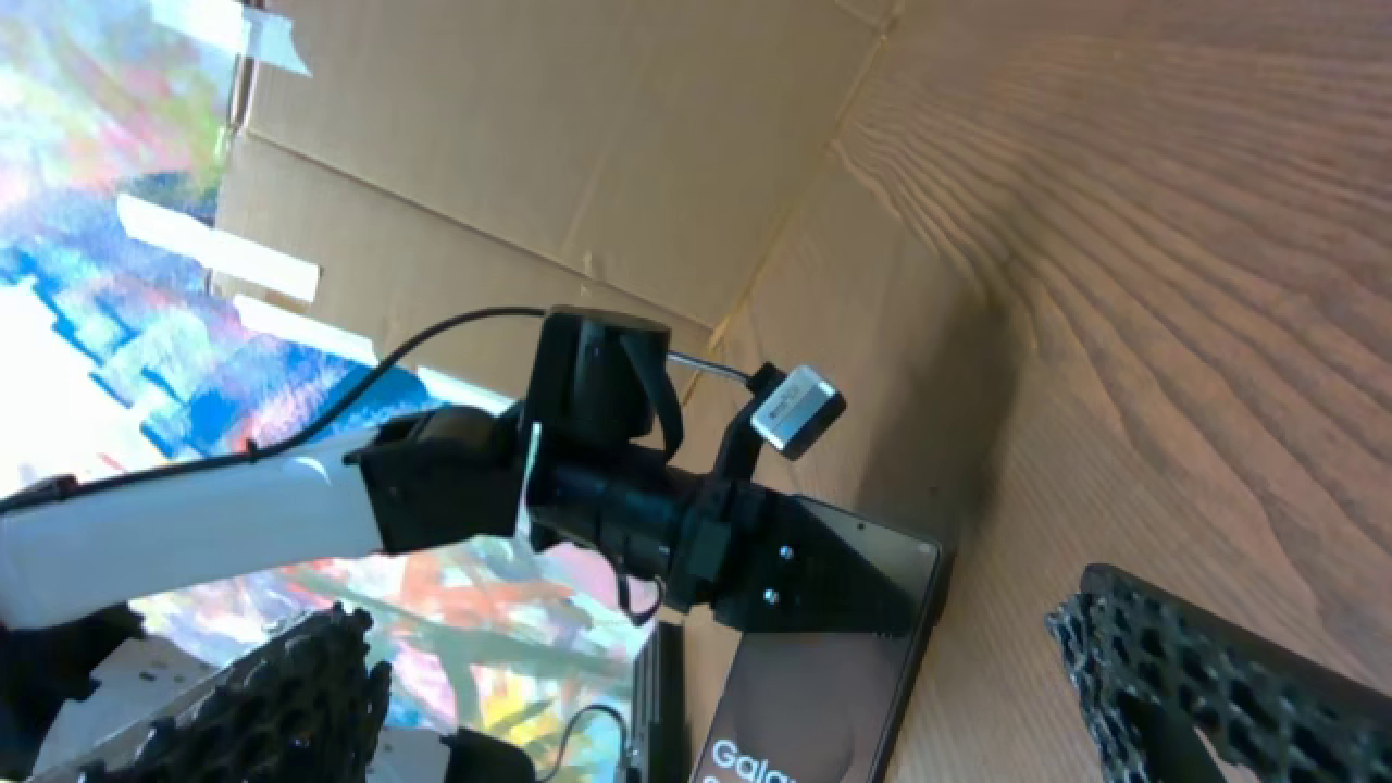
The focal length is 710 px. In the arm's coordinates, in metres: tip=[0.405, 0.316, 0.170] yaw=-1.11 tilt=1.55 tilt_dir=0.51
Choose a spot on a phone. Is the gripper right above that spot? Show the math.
Phone: at (818, 686)
Going straight down, the gripper lands: below the picture
Offset right in the picture: about -0.155 m
Offset up in the picture: about 0.166 m
Picture right, in the arm's axes = (cos(yaw), sin(yaw)) = (cos(-1.11), sin(-1.11)) = (0.445, -0.896)
Picture up, in the arm's axes = (-sin(yaw), cos(yaw)) = (0.896, 0.445)
Move = offset right * picture right + offset up * picture up = -0.155 * (0.445, -0.896) + 0.166 * (0.896, 0.445) = (0.080, 0.213) m
Goal = tip + move = (0.405, 0.316) + (0.080, 0.213) = (0.485, 0.529) m
Distance to move = sqrt(0.080^2 + 0.213^2) = 0.228 m
Lined up (within 0.02 m)? 0.228 >= 0.02, so no
